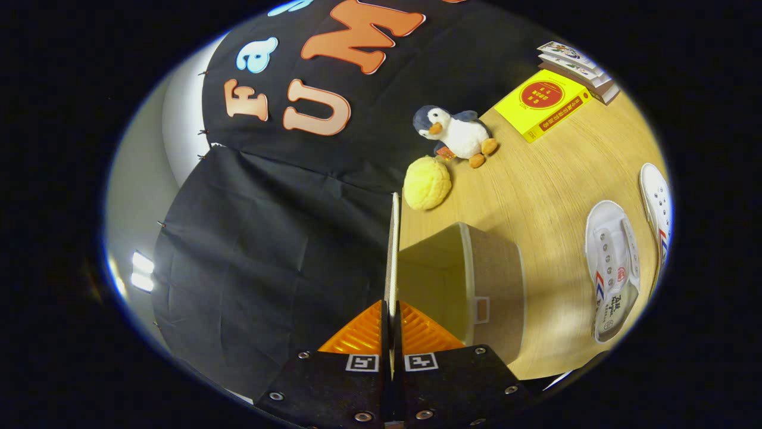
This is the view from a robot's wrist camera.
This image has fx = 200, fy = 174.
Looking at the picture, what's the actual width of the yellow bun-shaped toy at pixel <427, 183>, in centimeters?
~14.0 cm
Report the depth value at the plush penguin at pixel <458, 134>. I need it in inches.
~16.7 in
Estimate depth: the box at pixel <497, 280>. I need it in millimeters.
~225 mm
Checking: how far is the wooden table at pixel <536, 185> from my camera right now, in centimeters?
~30.1 cm
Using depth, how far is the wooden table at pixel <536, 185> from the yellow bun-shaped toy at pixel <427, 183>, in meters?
~0.290 m
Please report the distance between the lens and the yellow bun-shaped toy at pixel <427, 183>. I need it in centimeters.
~51.8 cm
